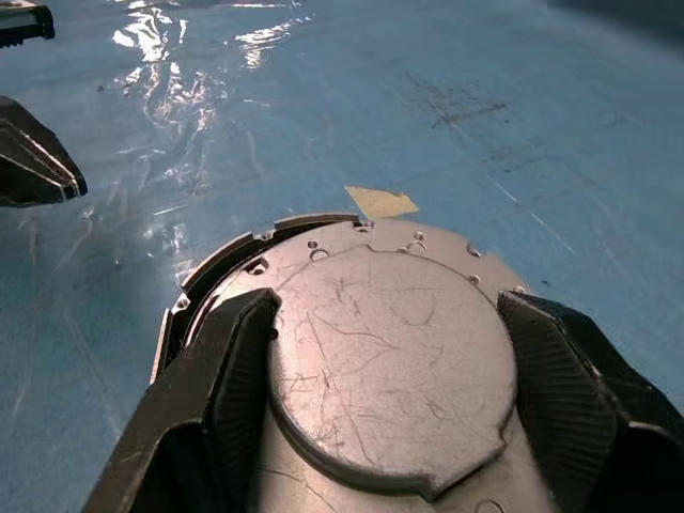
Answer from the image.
Which is the more distant of the spot at x=382, y=242 and the spot at x=124, y=121? Answer: The spot at x=124, y=121
What's the range from the camera to the spot at x=312, y=227? Answer: 141mm
Could you tell me how far apart the spot at x=572, y=17 and the spot at x=479, y=92 really are? Answer: 171mm
From where this photo was taken, how far away is the spot at x=479, y=92? Answer: 270mm
closer one? the spot at x=572, y=17 / the spot at x=668, y=150 Answer: The spot at x=668, y=150
How far from the camera would you say the spot at x=288, y=273 is? Answer: 111mm
